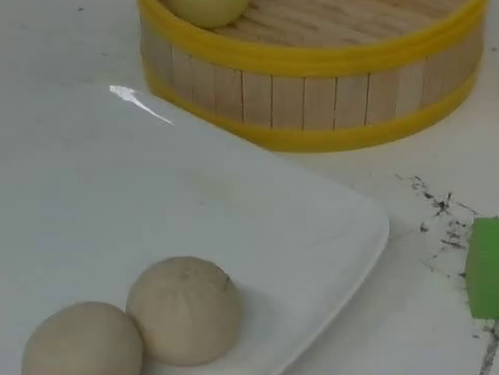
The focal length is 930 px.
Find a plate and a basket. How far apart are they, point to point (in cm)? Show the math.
Plate: pixel (108, 191), depth ≈ 52.7 cm
Basket: pixel (336, 69), depth ≈ 51.4 cm
Difference across the image ≈ 14.3 cm
Depth difference = 52.7 − 51.4 = 1.3 cm
Straight-line distance = √(difference across the image² + depth difference²) = √(14.3² + 1.3²) = 14.4 cm
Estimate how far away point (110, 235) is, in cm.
49.7
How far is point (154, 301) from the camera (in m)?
0.41
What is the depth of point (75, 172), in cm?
54.1
